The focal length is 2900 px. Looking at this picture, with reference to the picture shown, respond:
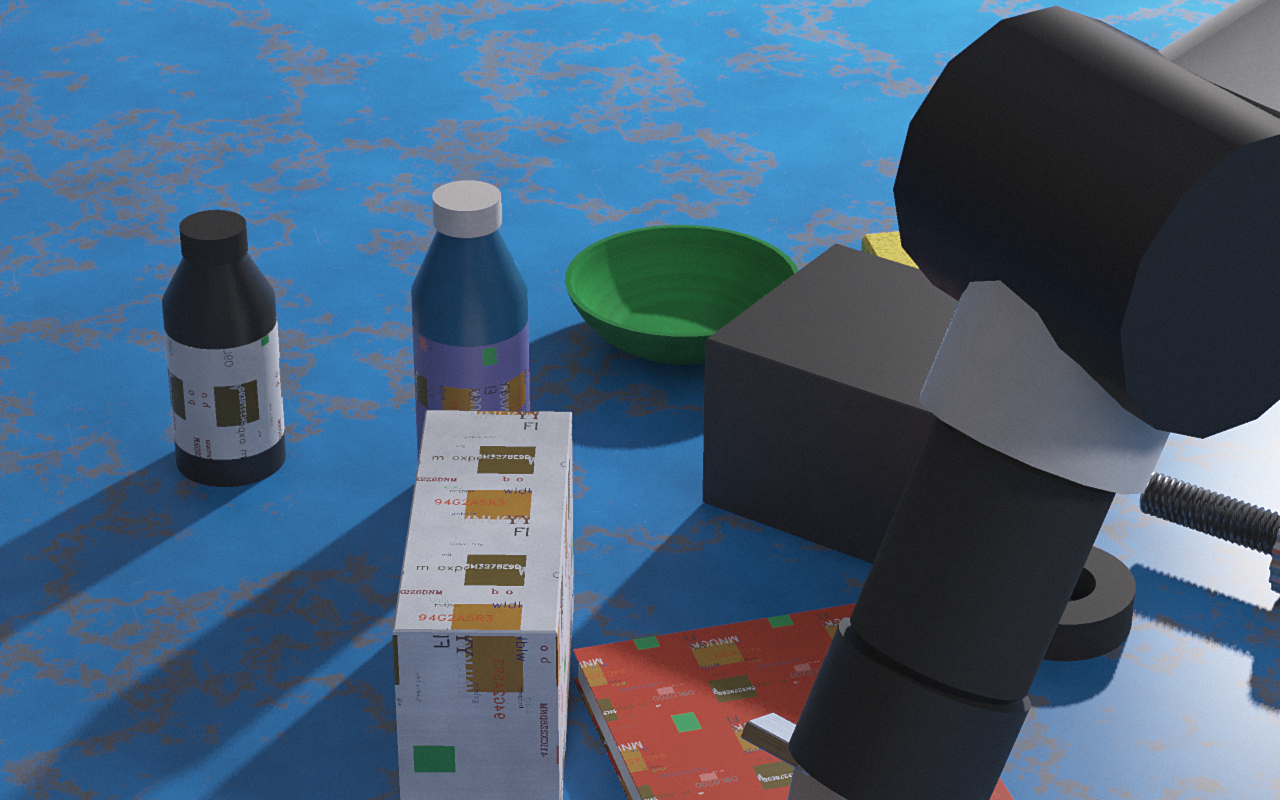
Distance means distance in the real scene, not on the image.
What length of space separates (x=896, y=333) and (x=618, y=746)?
0.828 feet

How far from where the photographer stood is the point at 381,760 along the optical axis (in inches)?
45.99

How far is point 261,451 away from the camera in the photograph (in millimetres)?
1342

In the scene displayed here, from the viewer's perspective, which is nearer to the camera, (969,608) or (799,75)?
(969,608)

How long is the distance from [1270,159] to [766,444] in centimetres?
54.9

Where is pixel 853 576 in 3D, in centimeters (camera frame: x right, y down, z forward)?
(9.4, 7.8, 128.3)

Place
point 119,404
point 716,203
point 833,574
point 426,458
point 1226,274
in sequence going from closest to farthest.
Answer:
point 1226,274
point 426,458
point 833,574
point 119,404
point 716,203

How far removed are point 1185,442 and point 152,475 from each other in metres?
0.488

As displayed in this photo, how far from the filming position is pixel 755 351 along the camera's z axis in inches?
50.41

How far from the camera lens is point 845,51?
1.776 meters

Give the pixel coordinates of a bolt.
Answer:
[1215,517]

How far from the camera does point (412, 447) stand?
1375 mm

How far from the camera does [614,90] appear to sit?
1.726 metres

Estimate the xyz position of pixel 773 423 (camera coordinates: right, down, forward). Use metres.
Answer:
(0.059, 0.010, 1.289)

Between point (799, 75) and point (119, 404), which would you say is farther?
point (799, 75)

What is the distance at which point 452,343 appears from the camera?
1276 millimetres

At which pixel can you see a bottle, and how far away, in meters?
[223, 357], 1.310 meters

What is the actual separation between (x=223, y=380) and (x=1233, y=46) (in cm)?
62.6

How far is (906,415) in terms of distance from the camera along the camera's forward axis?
1243 mm
